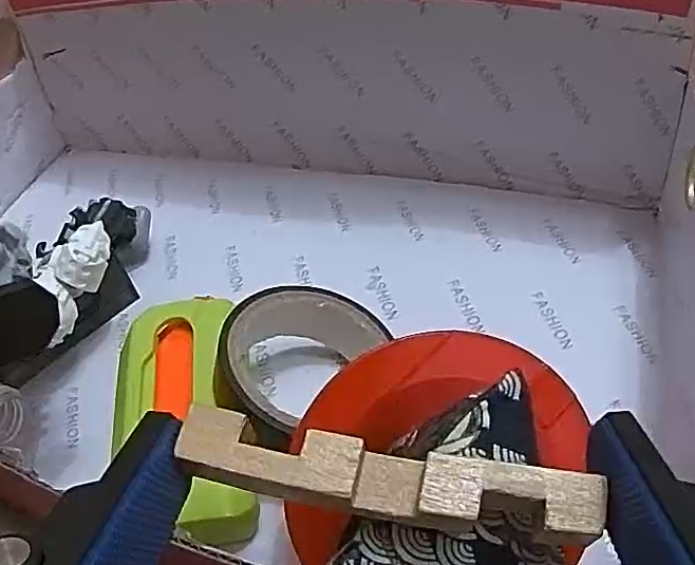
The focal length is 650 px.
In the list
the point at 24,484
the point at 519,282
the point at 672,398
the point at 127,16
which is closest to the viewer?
the point at 24,484

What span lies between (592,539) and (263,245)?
6.23 inches

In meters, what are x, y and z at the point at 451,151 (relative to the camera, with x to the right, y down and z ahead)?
(0.038, -0.048, 0.231)

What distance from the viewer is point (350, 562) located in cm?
11.6

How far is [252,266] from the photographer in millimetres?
222

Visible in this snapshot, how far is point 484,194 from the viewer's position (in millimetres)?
233

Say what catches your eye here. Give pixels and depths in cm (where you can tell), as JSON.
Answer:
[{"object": "red disc", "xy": [446, 397], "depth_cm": 13.2}, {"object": "black tape roll", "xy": [303, 350]}]

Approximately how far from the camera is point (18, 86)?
0.859 ft

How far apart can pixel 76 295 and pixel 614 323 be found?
166mm

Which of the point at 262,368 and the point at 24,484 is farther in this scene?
the point at 262,368

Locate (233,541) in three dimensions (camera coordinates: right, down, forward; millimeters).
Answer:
(-29, 64, 151)

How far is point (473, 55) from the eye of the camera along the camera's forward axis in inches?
7.77

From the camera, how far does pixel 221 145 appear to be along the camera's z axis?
267 millimetres

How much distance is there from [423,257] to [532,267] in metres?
0.037

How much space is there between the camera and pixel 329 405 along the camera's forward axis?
0.441 ft

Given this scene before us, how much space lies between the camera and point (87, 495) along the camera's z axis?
8.9 centimetres

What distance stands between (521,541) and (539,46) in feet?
0.476

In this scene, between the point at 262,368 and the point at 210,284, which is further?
the point at 210,284
